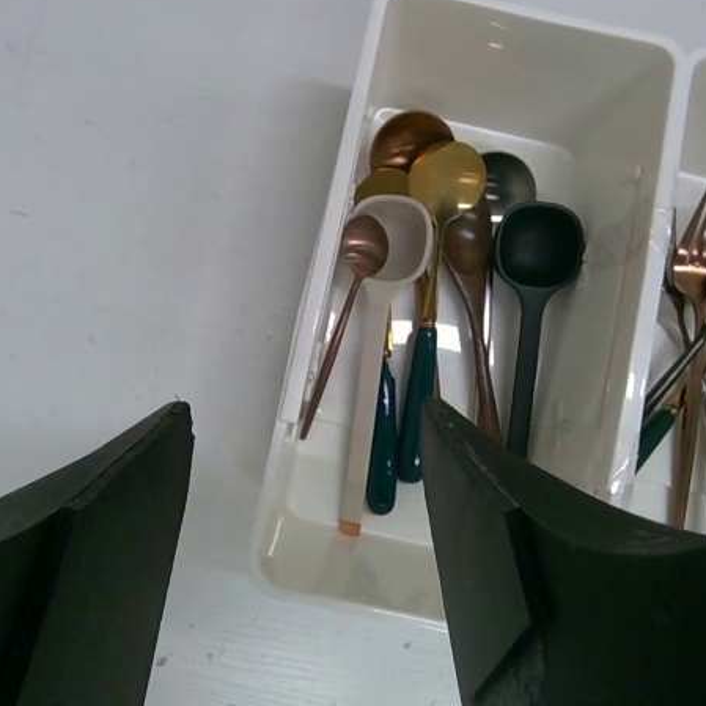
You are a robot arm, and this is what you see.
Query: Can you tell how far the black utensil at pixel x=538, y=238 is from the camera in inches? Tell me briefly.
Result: About 12.7 in.
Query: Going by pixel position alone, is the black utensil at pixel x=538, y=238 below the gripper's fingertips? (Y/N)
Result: N.
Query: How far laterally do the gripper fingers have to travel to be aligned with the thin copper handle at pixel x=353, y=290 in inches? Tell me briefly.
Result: Roughly 0.8 in right for the thin copper handle at pixel x=353, y=290.
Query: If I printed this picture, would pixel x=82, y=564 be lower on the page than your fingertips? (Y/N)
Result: Y.
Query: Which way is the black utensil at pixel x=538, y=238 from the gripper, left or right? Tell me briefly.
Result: That's right.
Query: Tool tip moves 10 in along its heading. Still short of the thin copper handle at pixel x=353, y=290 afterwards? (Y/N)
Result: N
